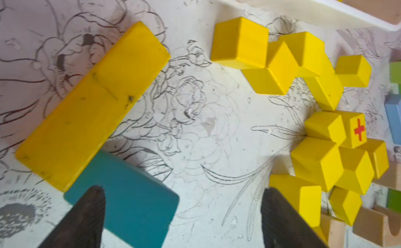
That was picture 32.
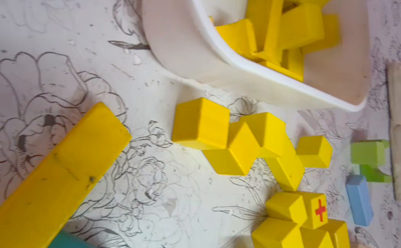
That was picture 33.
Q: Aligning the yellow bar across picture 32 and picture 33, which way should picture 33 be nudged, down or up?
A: Up.
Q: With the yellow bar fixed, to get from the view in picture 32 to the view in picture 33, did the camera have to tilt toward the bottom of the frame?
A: No.
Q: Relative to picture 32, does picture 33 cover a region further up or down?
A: Up.
